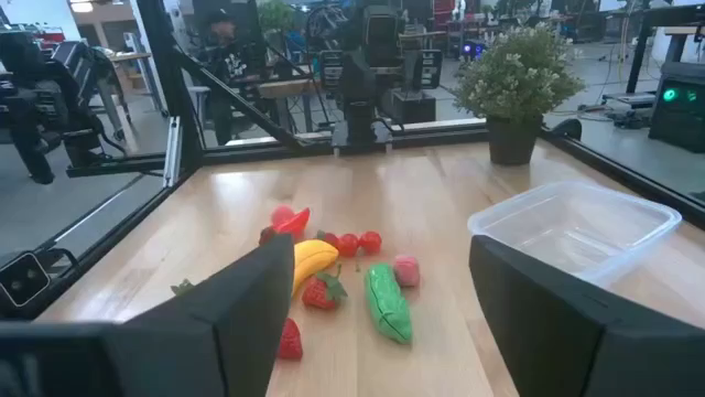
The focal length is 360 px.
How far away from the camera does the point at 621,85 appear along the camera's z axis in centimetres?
368.4

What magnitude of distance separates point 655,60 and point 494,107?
13.792ft

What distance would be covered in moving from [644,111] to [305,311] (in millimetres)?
4051

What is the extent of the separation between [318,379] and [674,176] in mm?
2890

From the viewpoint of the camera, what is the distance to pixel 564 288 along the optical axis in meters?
0.07

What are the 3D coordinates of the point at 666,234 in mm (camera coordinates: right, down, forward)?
(287, 33, 322)

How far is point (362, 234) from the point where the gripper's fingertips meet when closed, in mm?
350

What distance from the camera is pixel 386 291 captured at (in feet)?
1.03

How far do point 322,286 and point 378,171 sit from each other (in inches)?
13.94

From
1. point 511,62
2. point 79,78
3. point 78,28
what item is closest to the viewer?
point 511,62

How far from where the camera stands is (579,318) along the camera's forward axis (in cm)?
6.3

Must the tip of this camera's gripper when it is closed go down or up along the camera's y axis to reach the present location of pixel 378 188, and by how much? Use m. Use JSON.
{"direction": "up", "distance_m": 0.034}

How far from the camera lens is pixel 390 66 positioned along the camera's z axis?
553mm

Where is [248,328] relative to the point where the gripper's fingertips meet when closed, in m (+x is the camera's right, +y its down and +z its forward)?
(-0.030, 0.007, -0.040)

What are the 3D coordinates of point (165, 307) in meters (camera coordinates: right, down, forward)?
(-0.033, 0.019, 0.063)

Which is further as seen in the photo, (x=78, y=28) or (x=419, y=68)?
(x=78, y=28)

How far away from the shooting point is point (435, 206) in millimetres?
506

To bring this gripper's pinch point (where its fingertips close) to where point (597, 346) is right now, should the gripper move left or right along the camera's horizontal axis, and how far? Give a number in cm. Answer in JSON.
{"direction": "right", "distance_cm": 3.1}

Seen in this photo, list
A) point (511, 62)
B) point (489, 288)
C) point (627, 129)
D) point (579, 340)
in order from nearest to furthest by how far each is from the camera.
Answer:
point (579, 340) < point (489, 288) < point (511, 62) < point (627, 129)

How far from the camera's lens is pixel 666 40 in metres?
3.30

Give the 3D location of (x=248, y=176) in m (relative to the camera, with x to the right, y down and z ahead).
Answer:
(-0.200, -0.040, 0.698)

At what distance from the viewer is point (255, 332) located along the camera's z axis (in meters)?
0.07

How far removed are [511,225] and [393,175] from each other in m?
0.27

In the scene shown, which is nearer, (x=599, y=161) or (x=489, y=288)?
(x=489, y=288)

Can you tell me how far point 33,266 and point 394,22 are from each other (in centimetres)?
54.6

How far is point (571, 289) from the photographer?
0.231 ft
